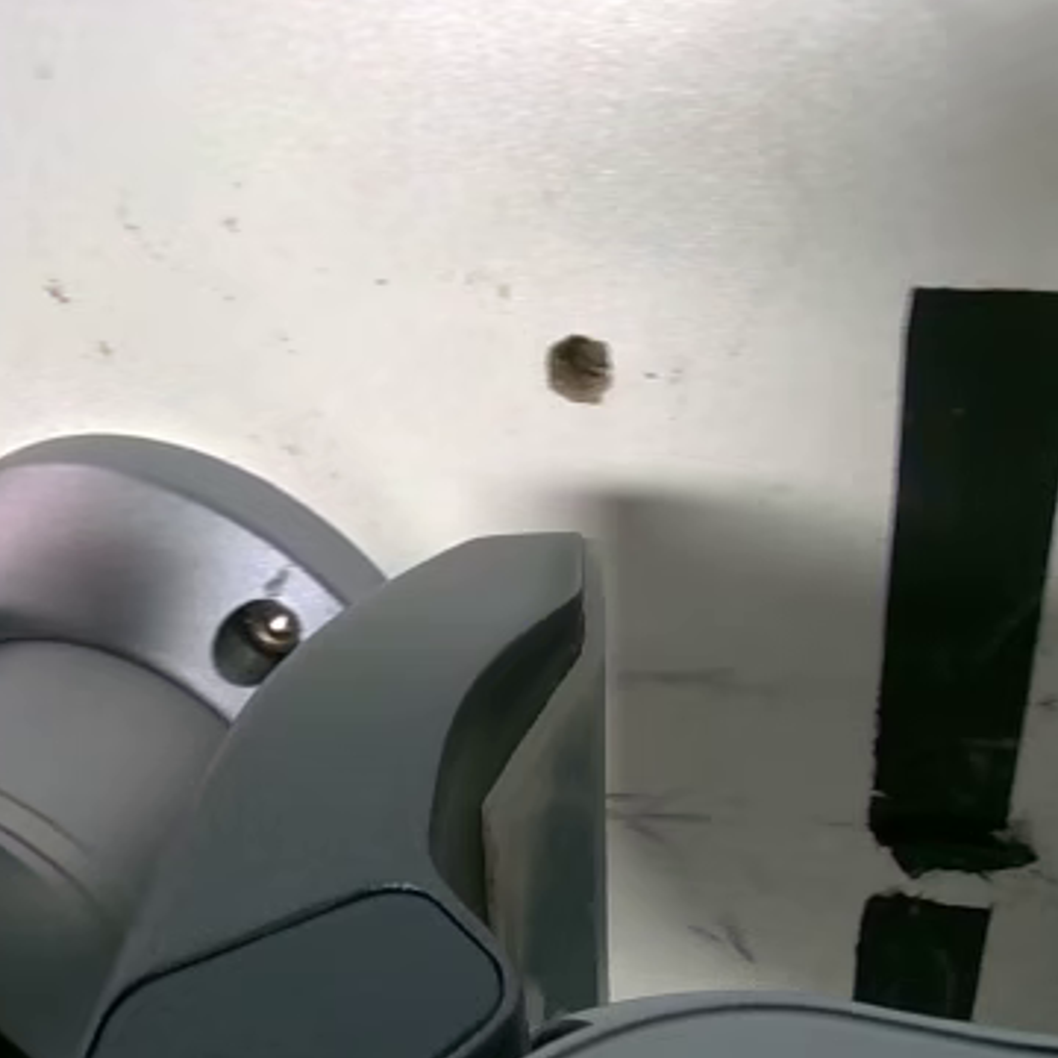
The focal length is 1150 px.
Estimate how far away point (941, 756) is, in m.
0.16
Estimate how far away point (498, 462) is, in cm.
15.4
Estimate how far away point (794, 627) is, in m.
0.15
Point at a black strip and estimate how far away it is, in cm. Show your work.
Pixel: (968, 577)
Opposite edges: (887, 572), (1045, 584)
Size in pixels = √((1045 - 887)² + (584 - 572)²) = 158 px
Real size ≈ 1.9 cm
Depth = focal length × real size / size in pixels = 1150 × 1.9 / 158 = 13.8 cm
